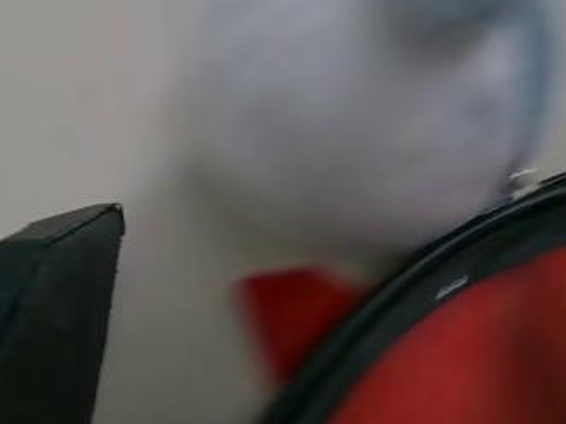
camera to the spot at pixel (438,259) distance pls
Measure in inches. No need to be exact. ~6in
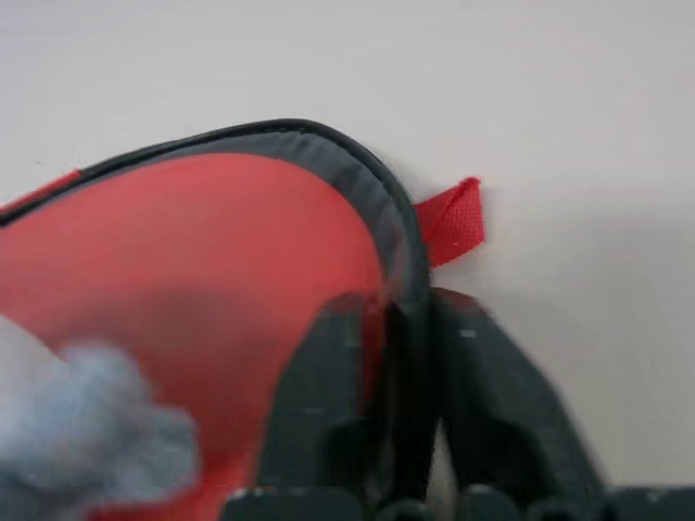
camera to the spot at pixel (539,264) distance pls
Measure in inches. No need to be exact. ~5in
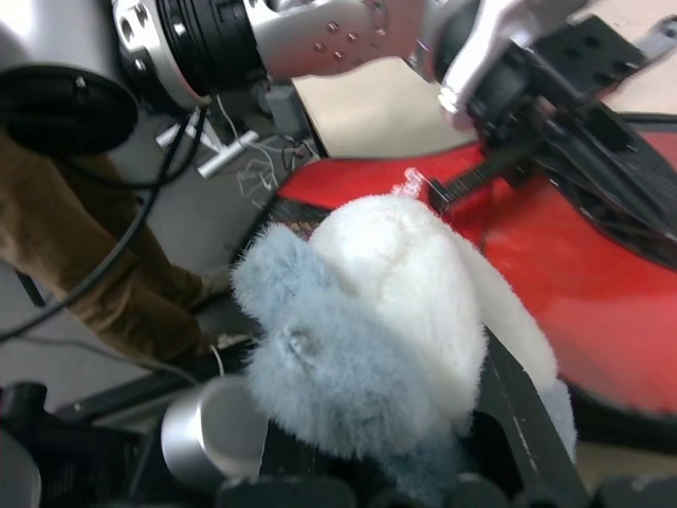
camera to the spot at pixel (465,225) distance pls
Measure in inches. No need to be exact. ~8in
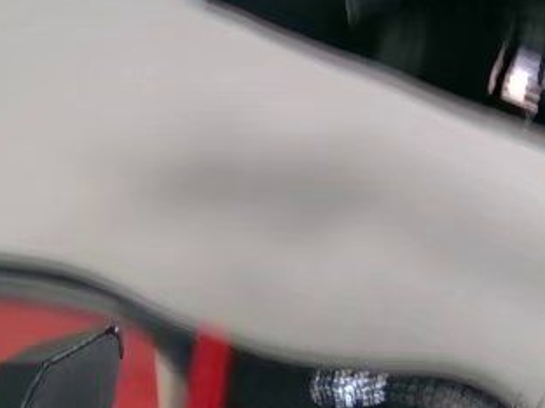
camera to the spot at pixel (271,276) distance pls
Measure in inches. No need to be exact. ~12in
